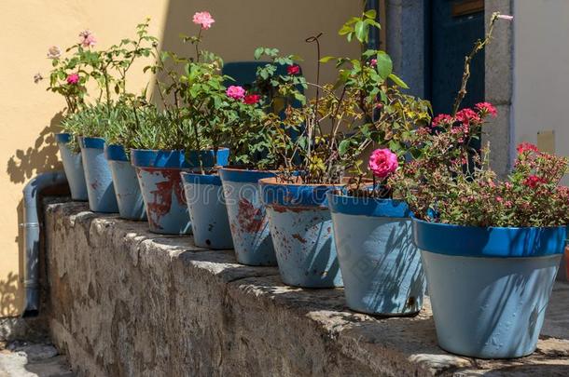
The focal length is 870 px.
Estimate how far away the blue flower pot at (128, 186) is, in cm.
369.7
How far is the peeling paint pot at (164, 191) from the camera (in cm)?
330.9
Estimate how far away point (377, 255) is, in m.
2.004
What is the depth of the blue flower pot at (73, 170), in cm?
434.0
